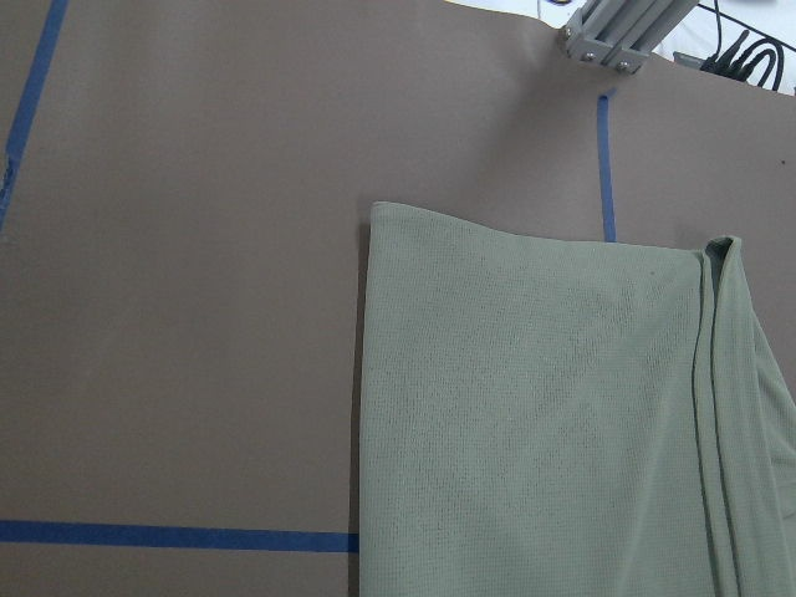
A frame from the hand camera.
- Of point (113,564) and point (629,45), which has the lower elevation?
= point (113,564)
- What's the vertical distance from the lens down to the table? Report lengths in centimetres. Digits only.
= 33.9
